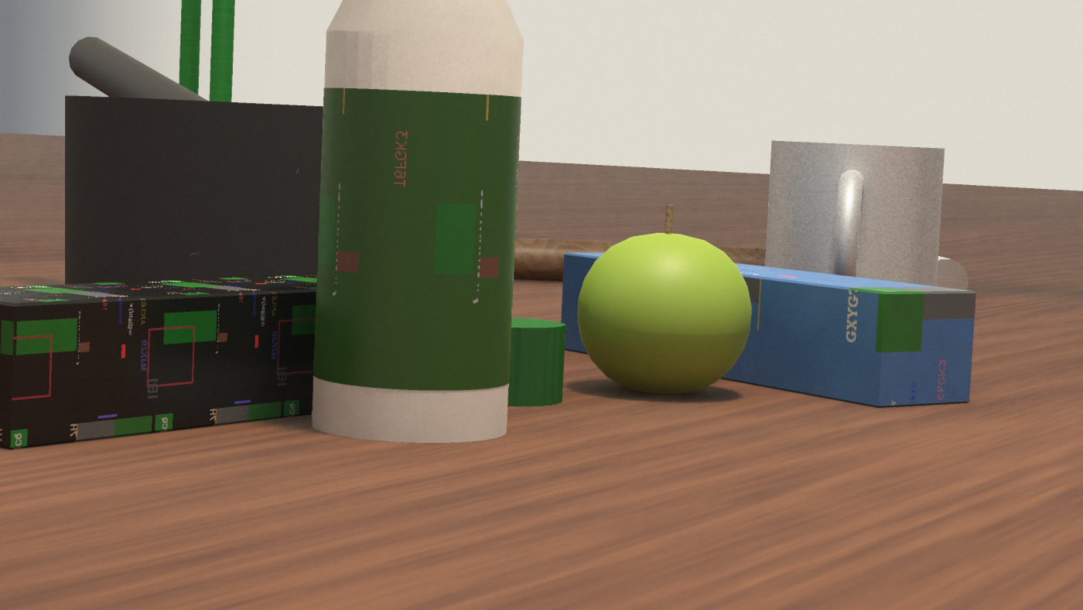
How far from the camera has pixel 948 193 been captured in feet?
13.96

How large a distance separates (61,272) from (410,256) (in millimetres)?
616

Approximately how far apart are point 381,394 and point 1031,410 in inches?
10.23

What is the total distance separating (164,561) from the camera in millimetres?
432

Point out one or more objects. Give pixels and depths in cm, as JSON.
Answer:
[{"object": "box", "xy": [152, 356], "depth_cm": 60.0}]

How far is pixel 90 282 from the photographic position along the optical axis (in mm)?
786

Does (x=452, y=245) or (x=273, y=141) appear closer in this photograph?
(x=452, y=245)

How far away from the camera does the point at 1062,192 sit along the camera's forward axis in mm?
4990

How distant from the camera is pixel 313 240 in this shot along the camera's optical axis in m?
0.76

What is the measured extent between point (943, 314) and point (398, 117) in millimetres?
242

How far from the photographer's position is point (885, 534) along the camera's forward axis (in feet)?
1.63

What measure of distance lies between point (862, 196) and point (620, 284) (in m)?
0.20

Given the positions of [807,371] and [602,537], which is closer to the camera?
[602,537]

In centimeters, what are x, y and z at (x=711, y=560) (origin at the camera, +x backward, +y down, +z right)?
(-45.9, 5.5, 3.6)

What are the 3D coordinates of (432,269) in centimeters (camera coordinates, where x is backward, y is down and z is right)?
(-60.4, -1.0, -3.1)

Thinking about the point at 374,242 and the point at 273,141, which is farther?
the point at 273,141

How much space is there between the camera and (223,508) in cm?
49.3

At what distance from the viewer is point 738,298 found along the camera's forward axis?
732 millimetres
